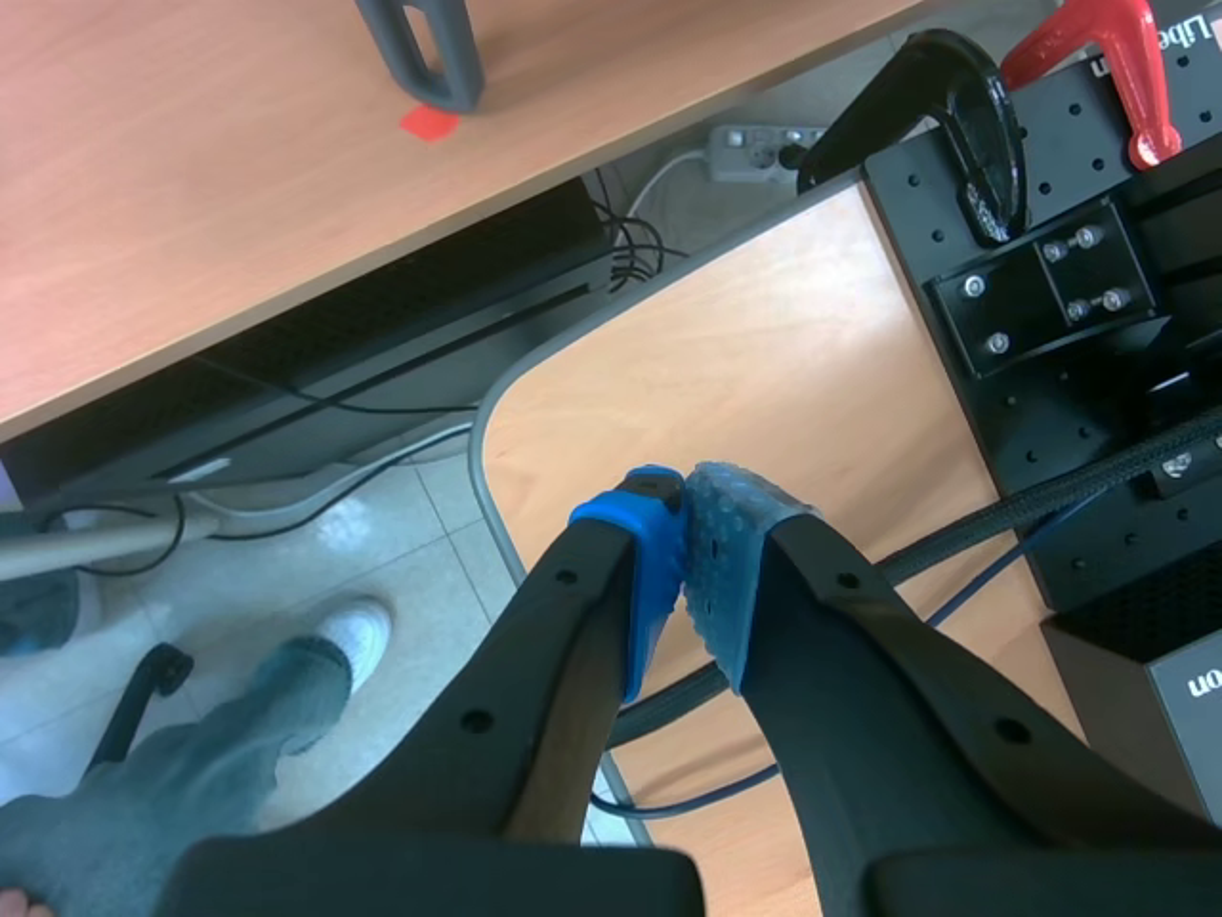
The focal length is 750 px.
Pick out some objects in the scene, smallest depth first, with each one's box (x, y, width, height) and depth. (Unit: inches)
black metal box: [1043, 544, 179, 279], 12.4 in
gray plastic handle: [357, 0, 128, 113], 14.0 in
black clamp: [798, 29, 229, 216], 14.0 in
red clamp: [1001, 0, 181, 170], 14.1 in
red sticker: [399, 105, 61, 36], 15.0 in
black metal box: [0, 180, 611, 332], 21.5 in
white shoe: [315, 596, 76, 97], 41.2 in
white power strip: [706, 124, 119, 59], 41.4 in

